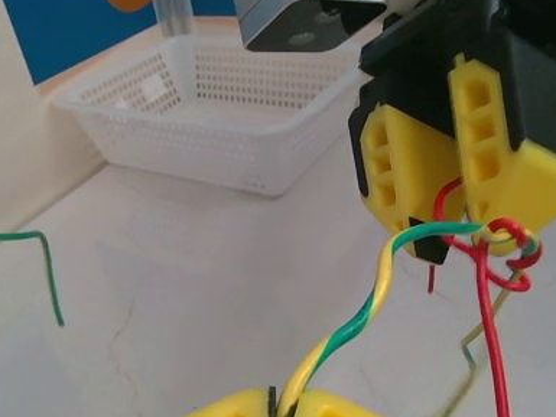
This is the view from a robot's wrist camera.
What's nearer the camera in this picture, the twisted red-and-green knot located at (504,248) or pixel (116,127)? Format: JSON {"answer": "twisted red-and-green knot located at (504,248)"}
